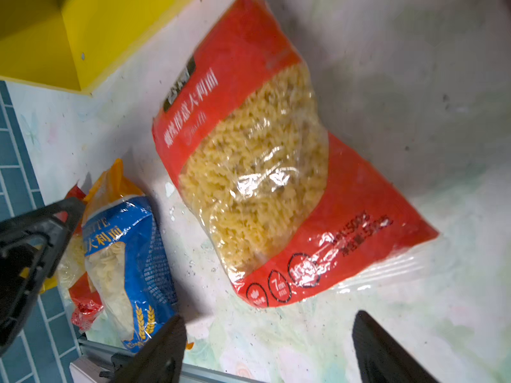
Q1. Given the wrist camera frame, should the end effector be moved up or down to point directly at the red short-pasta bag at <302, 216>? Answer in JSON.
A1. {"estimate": "up"}

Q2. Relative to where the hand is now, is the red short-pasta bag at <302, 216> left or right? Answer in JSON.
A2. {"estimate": "right"}

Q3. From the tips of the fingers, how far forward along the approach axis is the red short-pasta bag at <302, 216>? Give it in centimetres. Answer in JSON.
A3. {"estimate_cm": 6}

